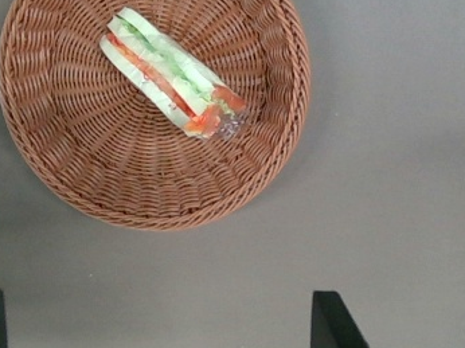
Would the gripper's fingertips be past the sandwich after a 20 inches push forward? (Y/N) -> Y
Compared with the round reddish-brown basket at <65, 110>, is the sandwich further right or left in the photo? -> right
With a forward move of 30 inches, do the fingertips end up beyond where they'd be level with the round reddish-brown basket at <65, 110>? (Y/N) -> Y
